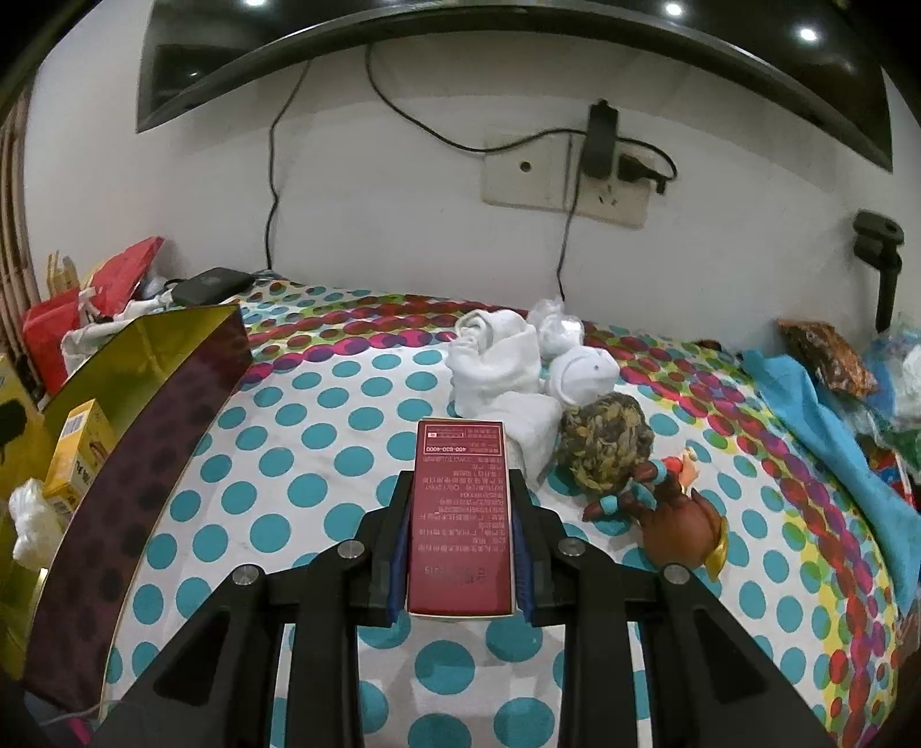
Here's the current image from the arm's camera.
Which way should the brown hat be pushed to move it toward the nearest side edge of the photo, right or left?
Right.
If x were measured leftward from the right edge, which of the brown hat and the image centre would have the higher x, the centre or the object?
The centre.
